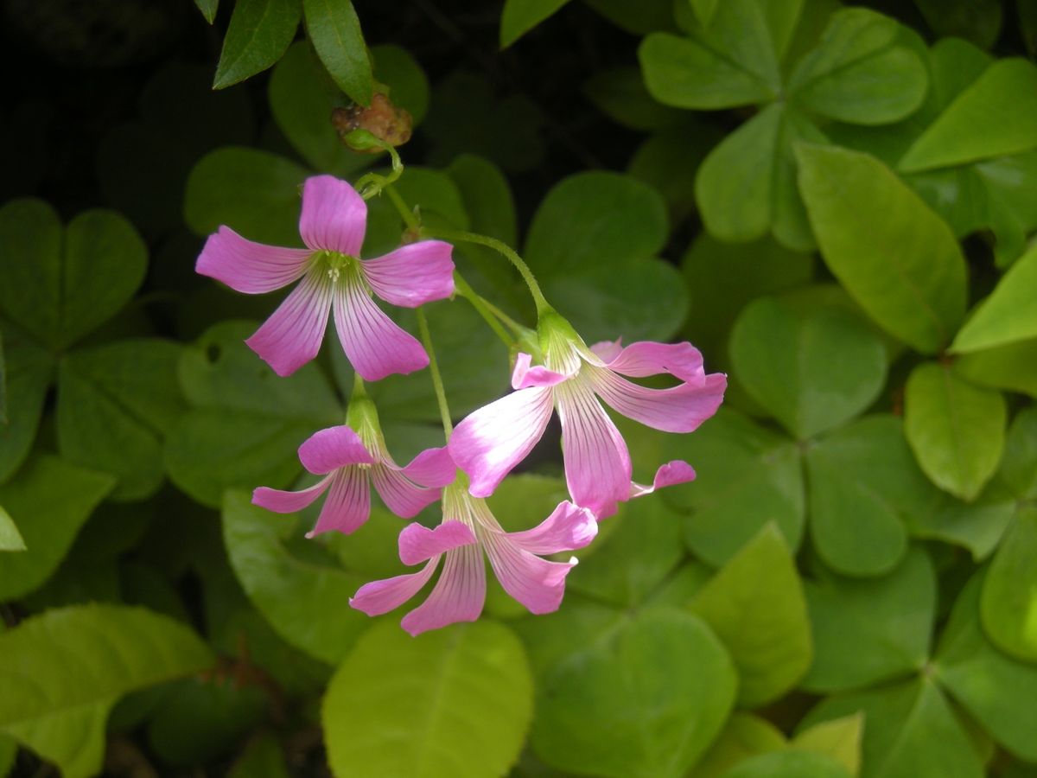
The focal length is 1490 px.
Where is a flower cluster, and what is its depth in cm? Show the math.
Pixel: (475, 436)
Opposite edges: (206, 245), (607, 515)
Apparent span = √((607 - 206)² + (515 - 245)²) = 483 px
True span ≈ 3.6 cm
Distance = focal length · true span / apparent span = 1490 · 3.6 / 483 = 11.1 cm
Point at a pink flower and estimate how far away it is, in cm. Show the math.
Pixel: (588, 416)
Opposite edges: (449, 447), (725, 380)
Apparent span = √((725 - 449)² + (447 - 380)²) = 284 px
True span ≈ 2.1 cm
Distance = focal length · true span / apparent span = 1490 · 2.1 / 284 = 11.0 cm
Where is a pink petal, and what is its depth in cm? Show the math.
Pixel: (592, 451)
Opposite edges: (572, 382), (610, 513)
Apparent span = √((610 - 572)² + (513 - 382)²) = 136 px
True span ≈ 1.0 cm
Distance = focal length · true span / apparent span = 1490 · 1.0 / 136 = 11.0 cm
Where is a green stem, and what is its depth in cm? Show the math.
Pixel: (435, 373)
Opposite edges: (419, 308), (449, 441)
Apparent span = √((449 - 419)² + (441 - 308)²) = 136 px
True span ≈ 1.0 cm
Distance = focal length · true span / apparent span = 1490 · 1.0 / 136 = 11.0 cm
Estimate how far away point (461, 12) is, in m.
0.169
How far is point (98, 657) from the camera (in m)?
0.142
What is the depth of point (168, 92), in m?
0.160
